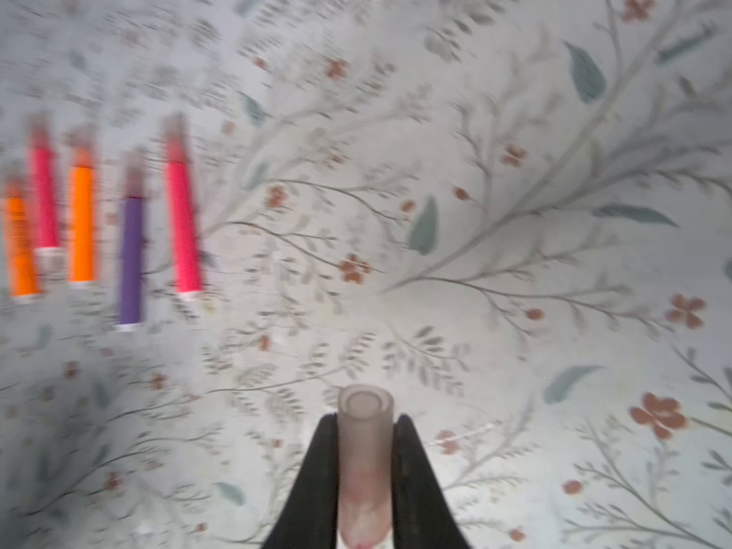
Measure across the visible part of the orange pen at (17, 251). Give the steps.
Physical size ≈ 12.6 cm
Endpoints: (6, 176), (26, 302)
Apparent size = √((26 − 6)² + (302 − 176)²) = 128 px
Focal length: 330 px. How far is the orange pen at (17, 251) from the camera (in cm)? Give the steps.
Depth = focal length × physical size / apparent size = 330 × 12.6 / 128 = 32.5 cm
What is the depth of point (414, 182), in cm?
19.9
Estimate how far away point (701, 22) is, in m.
0.16
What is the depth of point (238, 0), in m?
0.26
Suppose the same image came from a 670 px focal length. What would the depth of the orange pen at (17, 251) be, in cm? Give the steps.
Depth = focal length × physical size / apparent size = 670 × 12.6 / 128 = 66.0 cm
